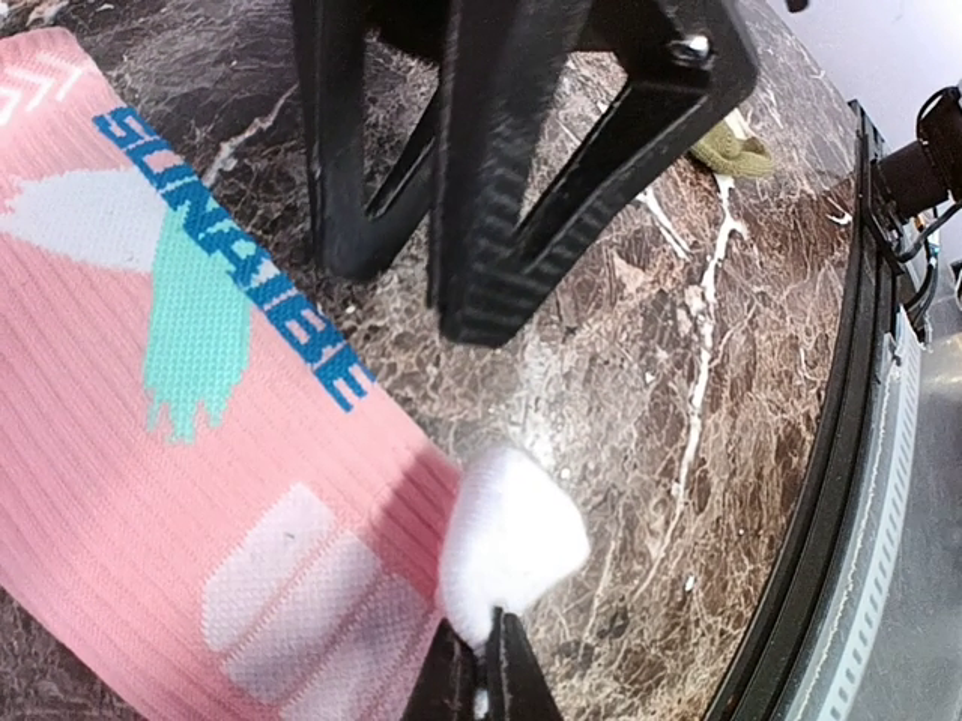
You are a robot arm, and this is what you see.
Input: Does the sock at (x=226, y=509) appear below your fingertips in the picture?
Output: No
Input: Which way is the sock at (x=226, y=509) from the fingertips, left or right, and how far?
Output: Left by 47 millimeters
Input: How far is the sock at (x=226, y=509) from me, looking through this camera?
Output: 86 millimeters
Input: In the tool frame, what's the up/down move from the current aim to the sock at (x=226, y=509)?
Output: Up by 24 millimeters
